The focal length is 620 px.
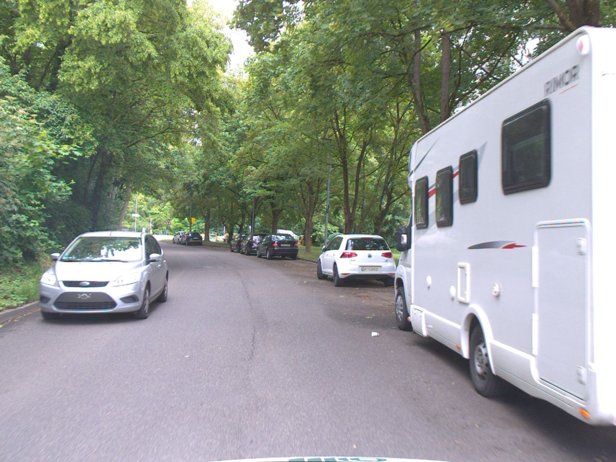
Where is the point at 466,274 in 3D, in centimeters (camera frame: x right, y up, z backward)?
(165, -43, -648)

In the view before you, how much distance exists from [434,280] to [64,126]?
1364 centimetres

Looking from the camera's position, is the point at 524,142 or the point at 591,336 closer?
the point at 591,336

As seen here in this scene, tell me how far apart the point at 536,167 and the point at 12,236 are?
12.7 meters

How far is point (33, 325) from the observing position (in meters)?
10.1

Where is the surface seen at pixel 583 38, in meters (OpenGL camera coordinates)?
(1.79, 1.19, -4.04)

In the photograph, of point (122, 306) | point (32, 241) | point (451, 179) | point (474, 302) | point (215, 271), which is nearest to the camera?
point (474, 302)

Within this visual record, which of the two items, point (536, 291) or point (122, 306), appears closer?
point (536, 291)

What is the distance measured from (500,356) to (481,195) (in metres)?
1.46

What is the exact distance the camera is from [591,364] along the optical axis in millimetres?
3975

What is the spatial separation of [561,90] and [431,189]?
346cm

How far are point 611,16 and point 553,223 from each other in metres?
1.40

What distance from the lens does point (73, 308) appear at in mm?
10576

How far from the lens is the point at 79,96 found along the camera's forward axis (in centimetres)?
1860

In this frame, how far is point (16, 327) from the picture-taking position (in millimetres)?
9688

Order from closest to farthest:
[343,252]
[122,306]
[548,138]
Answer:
[548,138]
[122,306]
[343,252]

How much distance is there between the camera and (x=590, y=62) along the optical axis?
3.99 m

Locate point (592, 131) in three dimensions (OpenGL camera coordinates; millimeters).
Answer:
(1810, 607, -3964)

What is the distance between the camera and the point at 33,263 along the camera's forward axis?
52.2 ft

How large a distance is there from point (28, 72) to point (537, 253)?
1644 centimetres

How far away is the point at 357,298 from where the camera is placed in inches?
571

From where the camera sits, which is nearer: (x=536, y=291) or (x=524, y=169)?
(x=536, y=291)

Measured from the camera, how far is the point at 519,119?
16.9 ft
